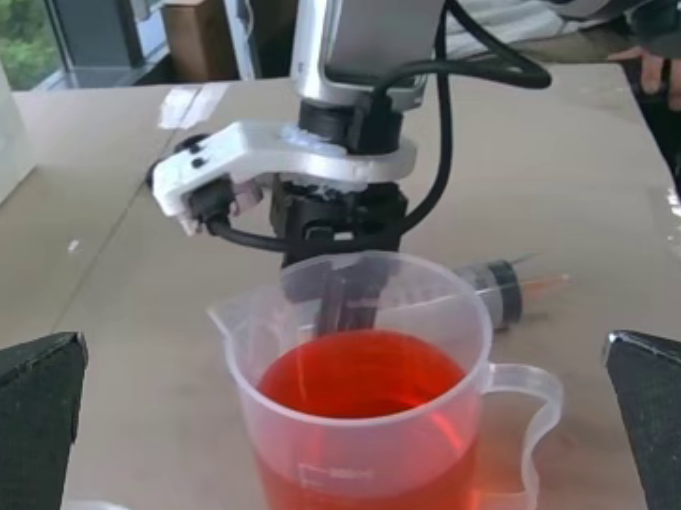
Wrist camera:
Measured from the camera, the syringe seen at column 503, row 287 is 15.1 inches away.
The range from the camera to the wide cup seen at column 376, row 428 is 8.6 inches.
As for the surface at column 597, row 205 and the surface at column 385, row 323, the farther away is the surface at column 597, row 205.
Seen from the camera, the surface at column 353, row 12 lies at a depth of 11.6 inches.
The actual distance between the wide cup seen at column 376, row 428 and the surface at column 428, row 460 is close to 1.1 inches.
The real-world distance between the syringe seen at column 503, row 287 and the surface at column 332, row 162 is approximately 4.8 inches.
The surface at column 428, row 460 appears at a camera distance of 9.3 inches.
